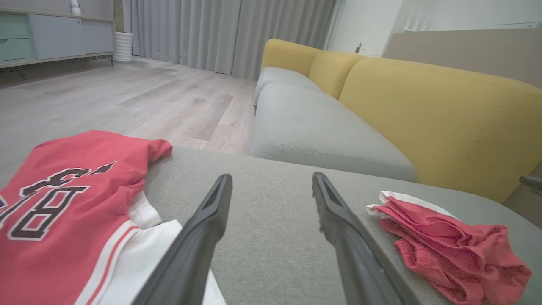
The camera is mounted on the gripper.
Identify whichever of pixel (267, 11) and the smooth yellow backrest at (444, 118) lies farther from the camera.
Pixel (267, 11)

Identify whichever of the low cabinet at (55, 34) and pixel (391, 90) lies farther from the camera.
The low cabinet at (55, 34)

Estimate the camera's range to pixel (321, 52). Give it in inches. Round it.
~100 inches

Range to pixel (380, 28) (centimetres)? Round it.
~179 centimetres

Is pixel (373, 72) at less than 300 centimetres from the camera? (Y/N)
Y

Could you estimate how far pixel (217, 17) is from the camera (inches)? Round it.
~126 inches

